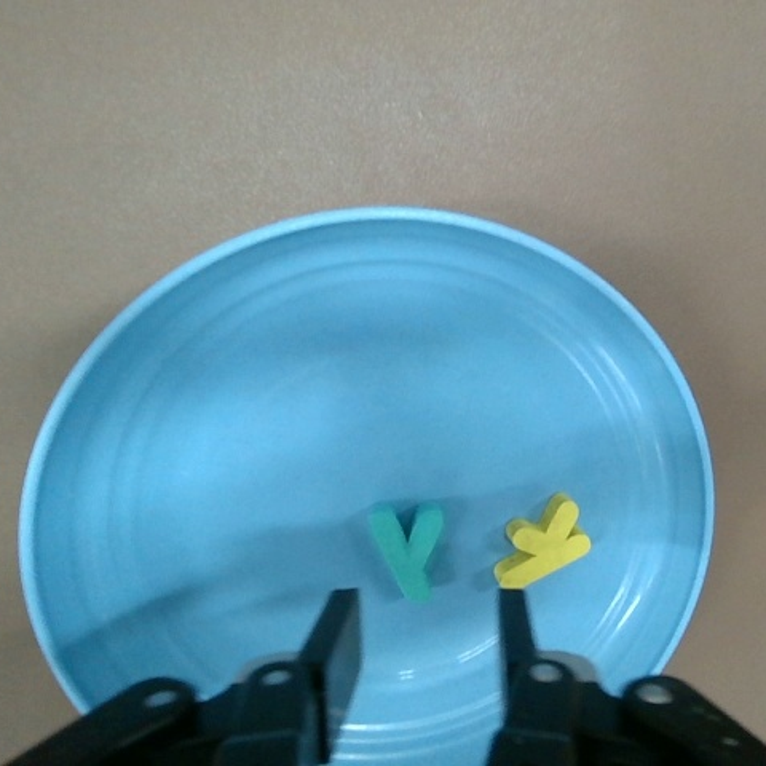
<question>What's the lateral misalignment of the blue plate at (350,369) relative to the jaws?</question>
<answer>2.3 centimeters to the left.</answer>
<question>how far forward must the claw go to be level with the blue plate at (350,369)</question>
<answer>Around 2.2 centimeters.</answer>
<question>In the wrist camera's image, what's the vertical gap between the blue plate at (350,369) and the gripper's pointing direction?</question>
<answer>6.7 centimeters up.</answer>
